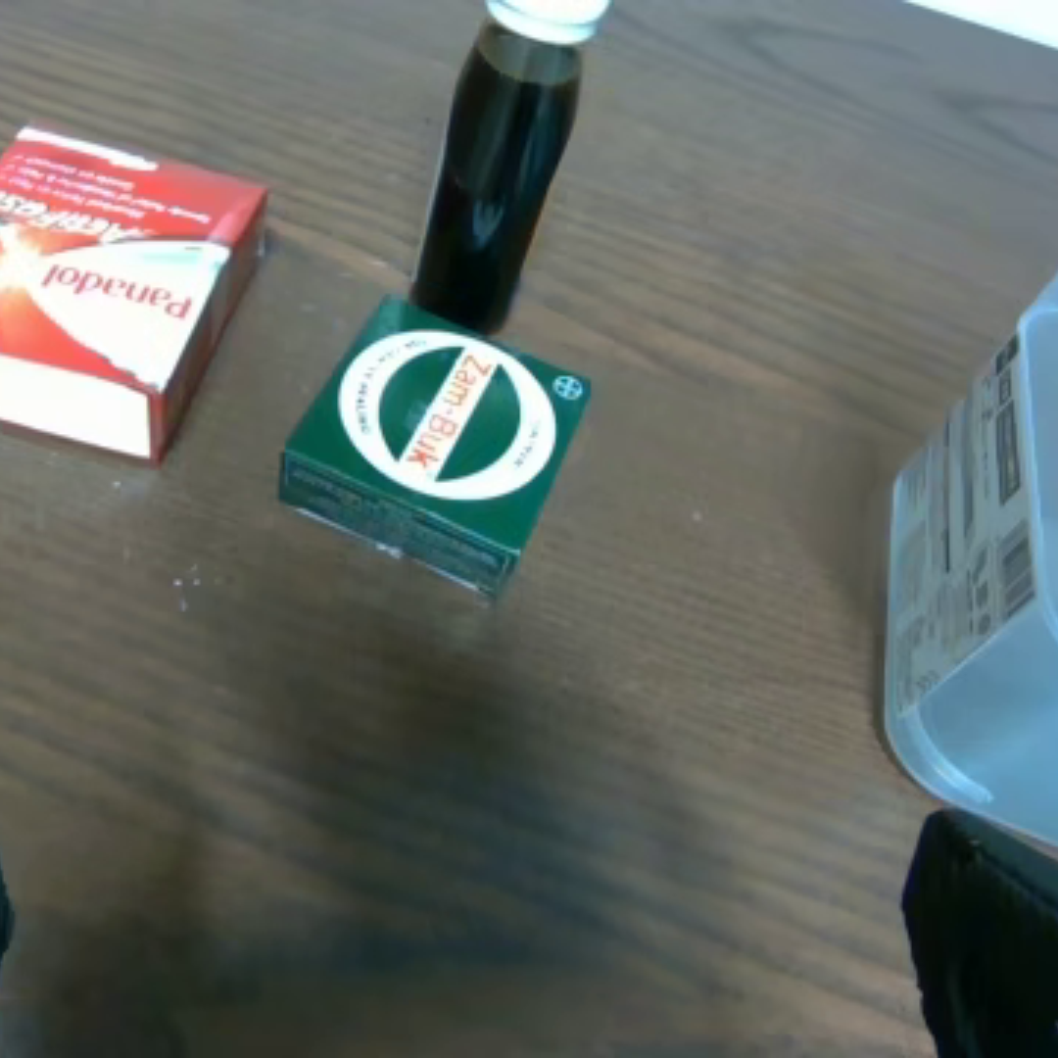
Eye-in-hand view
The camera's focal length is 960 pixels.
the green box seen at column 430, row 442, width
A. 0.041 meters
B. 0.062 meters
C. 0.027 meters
B. 0.062 meters
